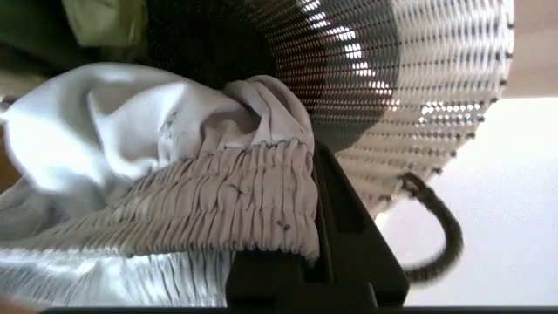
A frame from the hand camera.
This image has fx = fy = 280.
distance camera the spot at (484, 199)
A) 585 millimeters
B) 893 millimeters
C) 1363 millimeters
A) 585 millimeters

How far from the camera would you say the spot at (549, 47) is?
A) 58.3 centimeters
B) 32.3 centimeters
A) 58.3 centimeters

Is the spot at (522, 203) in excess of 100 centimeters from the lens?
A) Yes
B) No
B) No

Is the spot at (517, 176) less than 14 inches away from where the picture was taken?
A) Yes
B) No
B) No

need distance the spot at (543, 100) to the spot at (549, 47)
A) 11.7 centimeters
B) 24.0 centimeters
A) 11.7 centimeters

